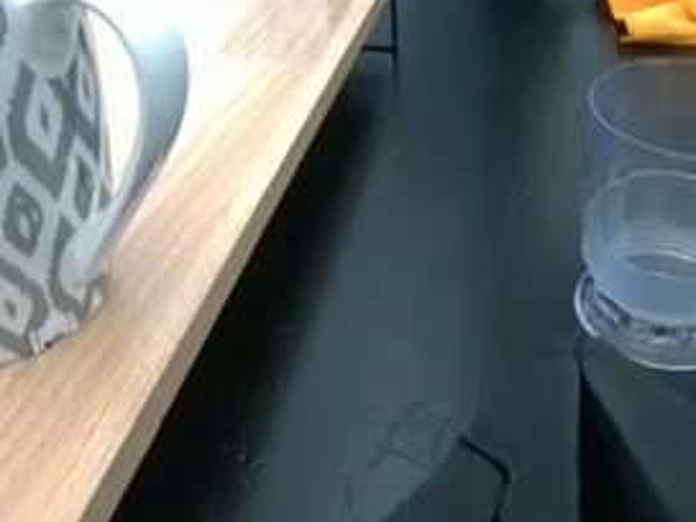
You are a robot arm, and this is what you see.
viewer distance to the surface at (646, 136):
0.274 meters.
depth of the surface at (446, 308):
0.303 meters.
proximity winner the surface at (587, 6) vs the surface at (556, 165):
The surface at (556, 165).
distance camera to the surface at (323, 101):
0.365 meters.
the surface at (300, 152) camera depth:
0.333 meters.
